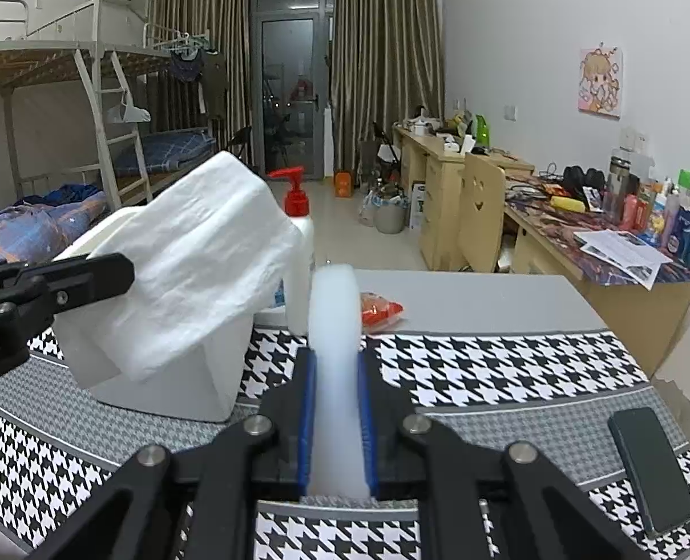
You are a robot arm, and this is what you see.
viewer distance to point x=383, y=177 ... 307.5 centimeters
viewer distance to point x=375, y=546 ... 20.5 centimeters
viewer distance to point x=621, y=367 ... 35.4 centimeters
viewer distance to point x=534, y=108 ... 159.3 centimeters
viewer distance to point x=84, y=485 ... 20.8 centimeters
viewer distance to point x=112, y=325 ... 13.2 centimeters
